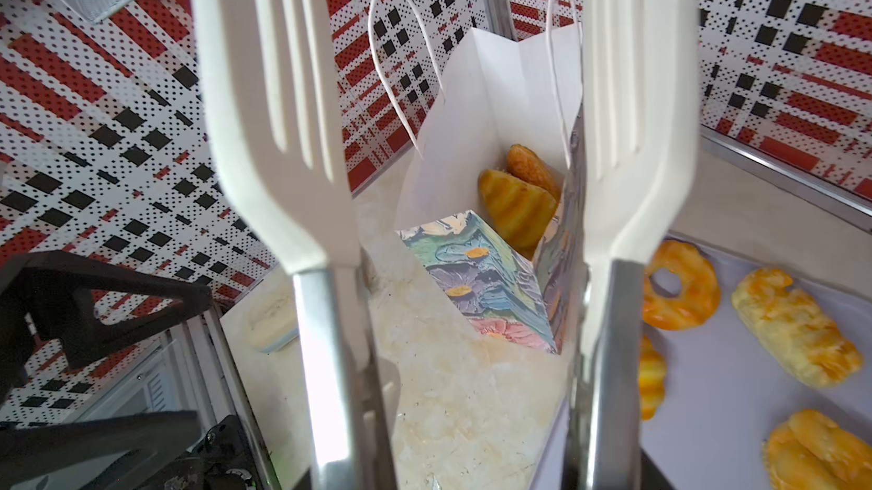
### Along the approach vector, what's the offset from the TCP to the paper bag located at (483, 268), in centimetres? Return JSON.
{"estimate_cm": 17.5}

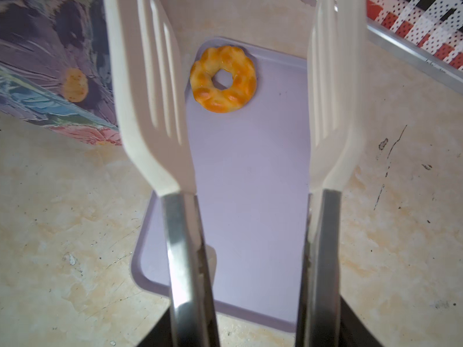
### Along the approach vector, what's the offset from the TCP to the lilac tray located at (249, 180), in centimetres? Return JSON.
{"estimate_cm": 19.9}

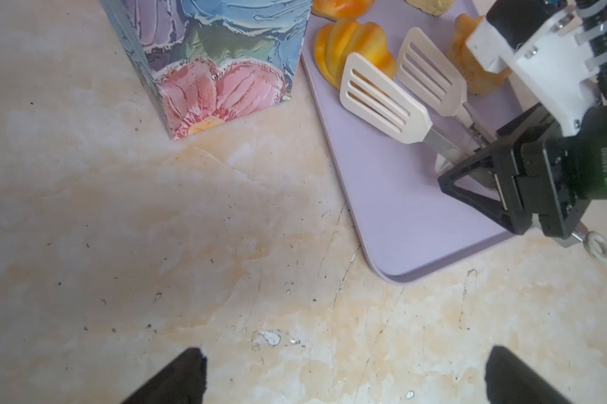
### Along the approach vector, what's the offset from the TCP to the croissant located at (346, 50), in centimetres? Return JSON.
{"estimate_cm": 23.6}

